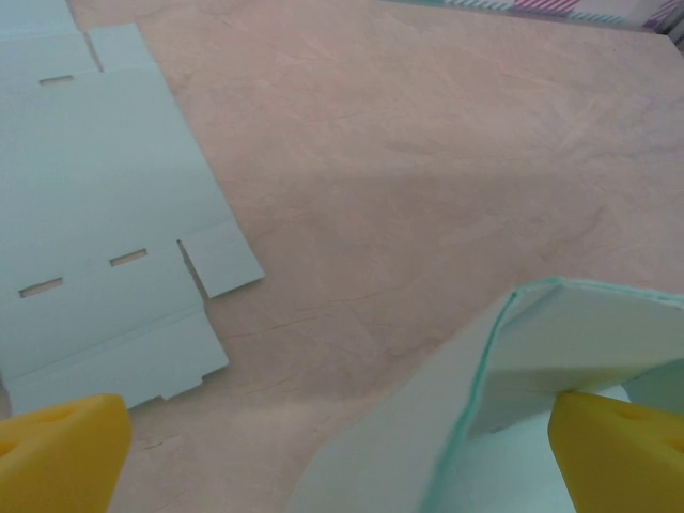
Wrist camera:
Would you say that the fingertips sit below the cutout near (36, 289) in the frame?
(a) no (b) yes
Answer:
b
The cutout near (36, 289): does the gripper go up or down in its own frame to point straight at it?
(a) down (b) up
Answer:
a
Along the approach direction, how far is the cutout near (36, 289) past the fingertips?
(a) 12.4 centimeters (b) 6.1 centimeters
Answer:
a
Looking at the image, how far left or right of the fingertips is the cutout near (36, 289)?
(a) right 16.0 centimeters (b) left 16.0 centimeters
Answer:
b
